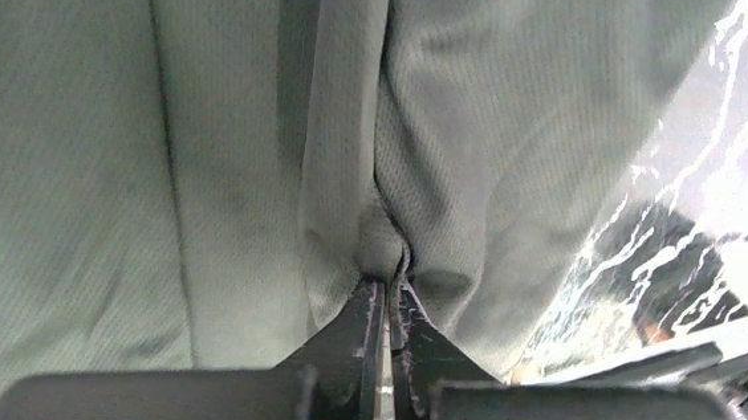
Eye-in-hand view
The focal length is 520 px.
L/R offset from the fingertips to the fabric at (x=238, y=102) ... left by 3.1cm
fingers to the fabric at (x=238, y=102) forward along the tool axis ... 0.8cm
